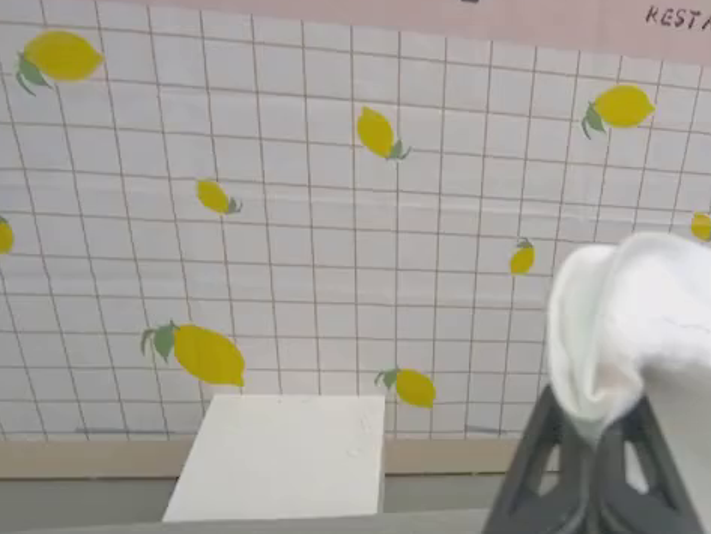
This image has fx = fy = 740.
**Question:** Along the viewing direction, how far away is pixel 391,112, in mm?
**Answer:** 870 mm

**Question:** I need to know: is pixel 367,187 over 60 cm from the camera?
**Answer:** yes

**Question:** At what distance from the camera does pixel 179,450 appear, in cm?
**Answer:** 109.2 cm

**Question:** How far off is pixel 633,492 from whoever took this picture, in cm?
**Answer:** 7.4 cm

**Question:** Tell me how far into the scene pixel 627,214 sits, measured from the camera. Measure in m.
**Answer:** 0.894 m

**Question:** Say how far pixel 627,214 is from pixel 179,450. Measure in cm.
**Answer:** 69.3 cm

